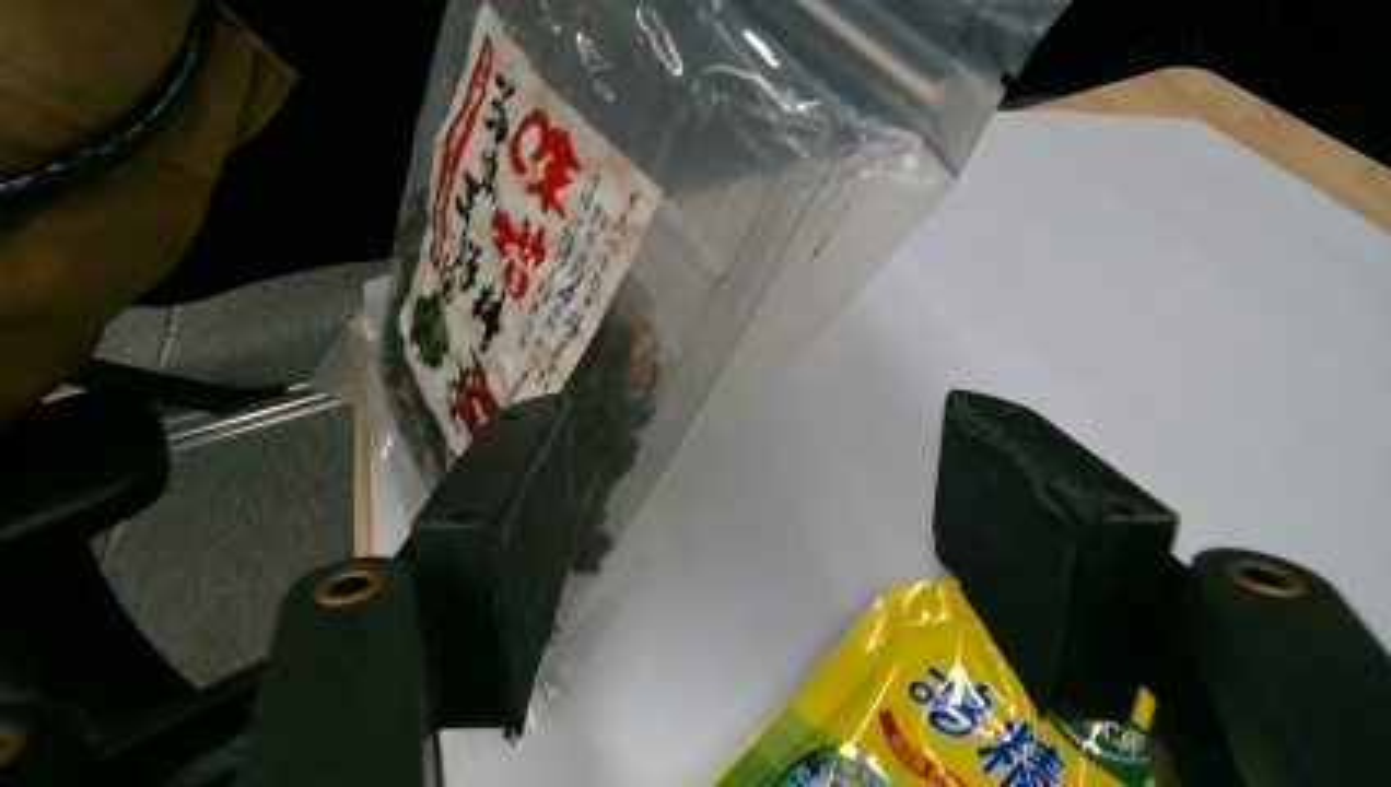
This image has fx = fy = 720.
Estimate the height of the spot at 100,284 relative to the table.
3.3in
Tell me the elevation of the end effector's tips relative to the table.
6.4in
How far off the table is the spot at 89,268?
3.7in
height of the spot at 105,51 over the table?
6.4in
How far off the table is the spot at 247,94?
4.8in
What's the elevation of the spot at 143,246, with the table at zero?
3.5in
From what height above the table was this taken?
10.0in
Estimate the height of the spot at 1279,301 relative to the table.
0.0in
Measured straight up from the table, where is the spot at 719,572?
0.0in
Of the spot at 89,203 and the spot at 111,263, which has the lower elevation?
the spot at 111,263
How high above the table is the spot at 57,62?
6.5in
